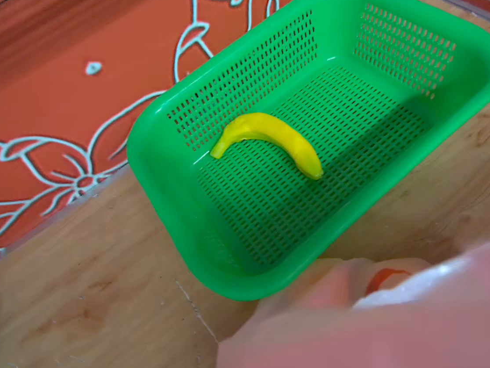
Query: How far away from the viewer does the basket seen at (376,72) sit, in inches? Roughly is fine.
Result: 17 inches from the camera.
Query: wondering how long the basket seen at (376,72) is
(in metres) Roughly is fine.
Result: It comes to about 0.37 metres.
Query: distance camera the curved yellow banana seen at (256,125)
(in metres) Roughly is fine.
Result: Estimated at 0.40 metres.
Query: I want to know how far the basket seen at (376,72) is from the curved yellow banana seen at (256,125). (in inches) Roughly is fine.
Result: That's roughly 8 inches.
